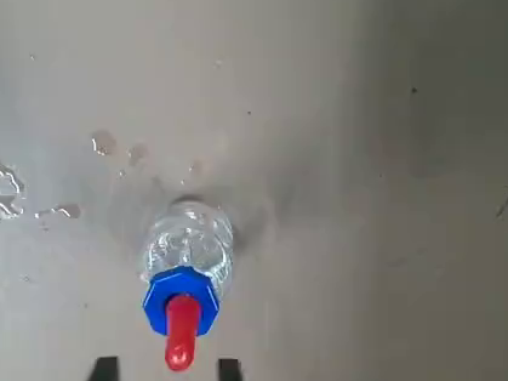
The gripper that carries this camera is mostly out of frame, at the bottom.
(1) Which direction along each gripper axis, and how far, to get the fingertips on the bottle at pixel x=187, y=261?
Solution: right: 0.4 cm, then up: 2.3 cm, then forward: 8.1 cm
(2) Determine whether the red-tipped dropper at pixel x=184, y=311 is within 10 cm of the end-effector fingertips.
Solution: yes
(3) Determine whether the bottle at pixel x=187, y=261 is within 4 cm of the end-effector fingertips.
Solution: no
